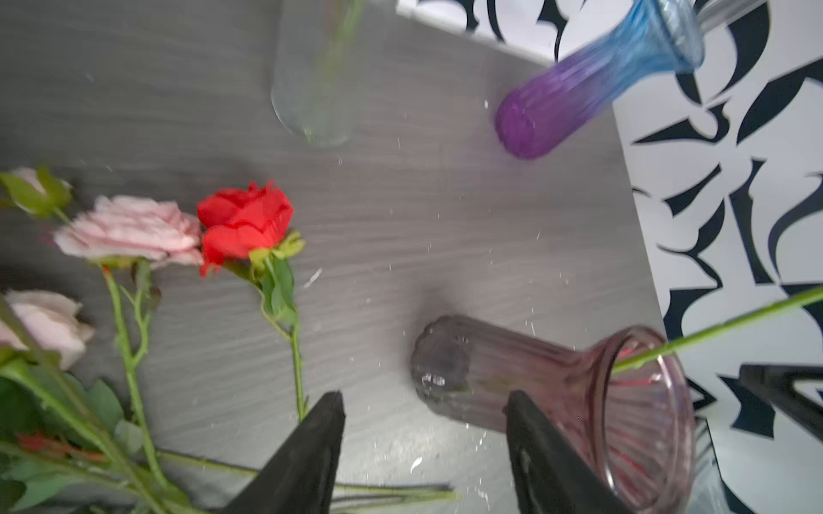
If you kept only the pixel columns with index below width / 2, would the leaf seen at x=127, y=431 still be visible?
yes
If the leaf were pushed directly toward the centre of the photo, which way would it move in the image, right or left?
right
